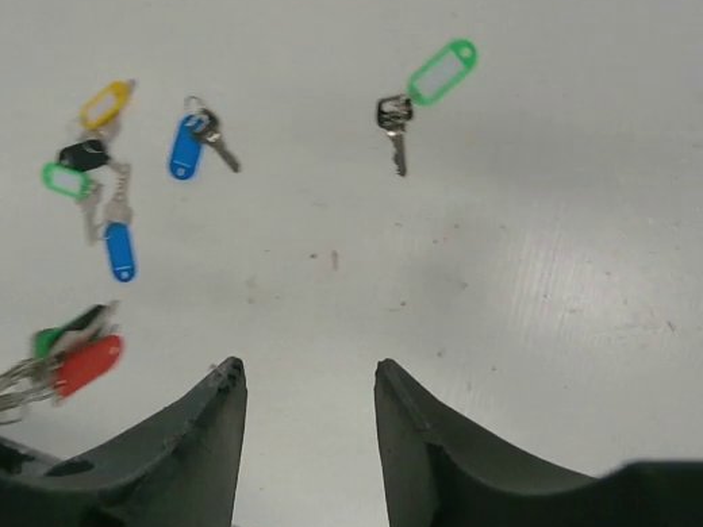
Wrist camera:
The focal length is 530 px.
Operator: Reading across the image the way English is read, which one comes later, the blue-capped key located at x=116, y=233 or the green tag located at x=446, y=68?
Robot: The green tag
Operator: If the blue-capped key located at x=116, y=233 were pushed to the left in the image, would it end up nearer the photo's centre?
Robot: No
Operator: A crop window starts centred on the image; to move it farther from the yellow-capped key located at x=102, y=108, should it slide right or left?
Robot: Right
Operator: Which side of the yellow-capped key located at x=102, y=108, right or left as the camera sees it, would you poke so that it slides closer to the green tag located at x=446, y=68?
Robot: Left
